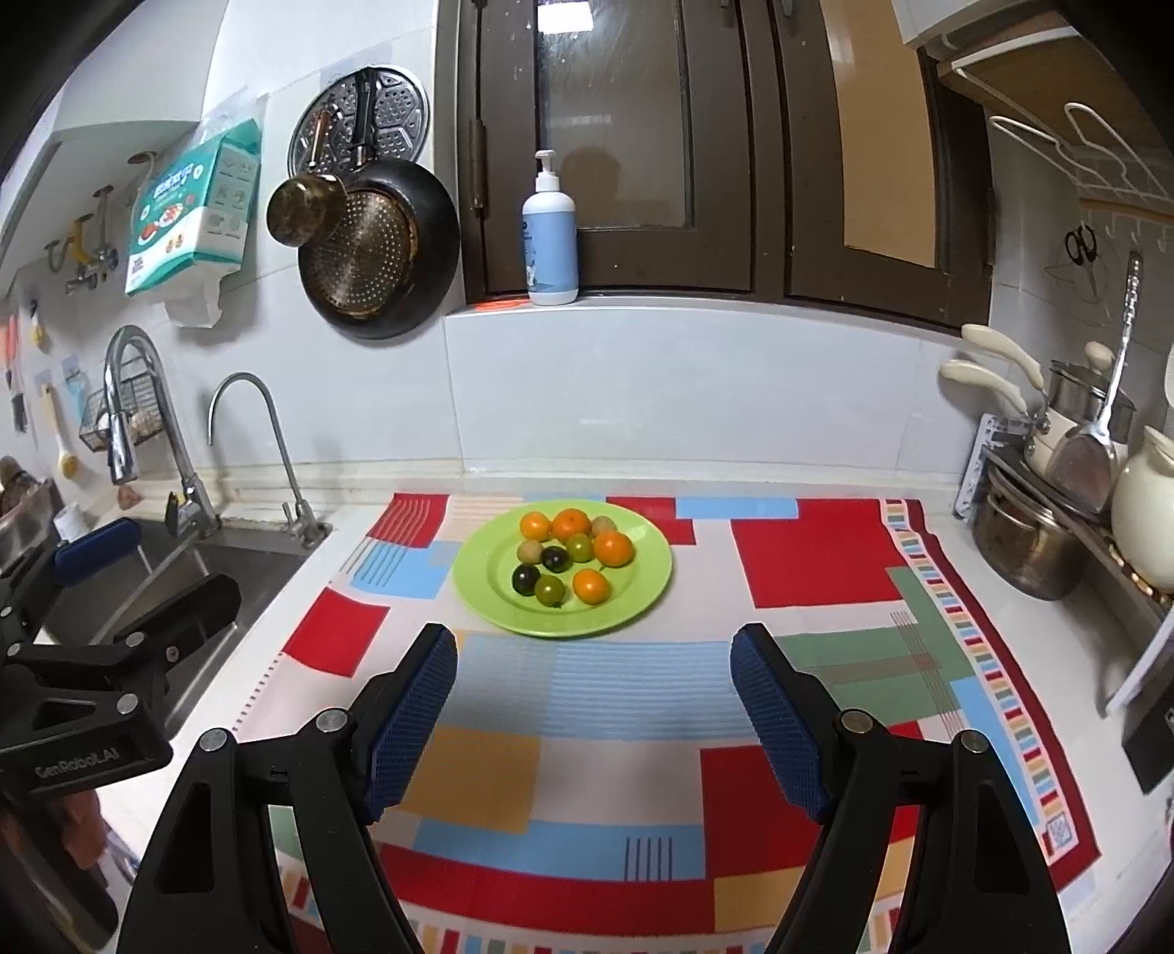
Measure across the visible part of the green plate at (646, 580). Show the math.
Real size: about 21.7 cm
Edges: (453, 569), (671, 569)
Size in the image = 671 - 453 = 218 px
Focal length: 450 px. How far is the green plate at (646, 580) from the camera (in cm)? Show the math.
Depth = focal length * real size / size in the image = 450 * 21.7 / 218 = 44.8 cm
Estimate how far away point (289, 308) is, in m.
0.47
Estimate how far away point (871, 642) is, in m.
0.35
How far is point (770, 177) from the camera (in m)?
0.41
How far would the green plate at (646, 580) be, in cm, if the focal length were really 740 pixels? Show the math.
Depth = focal length * real size / size in the image = 740 * 21.7 / 218 = 73.7 cm
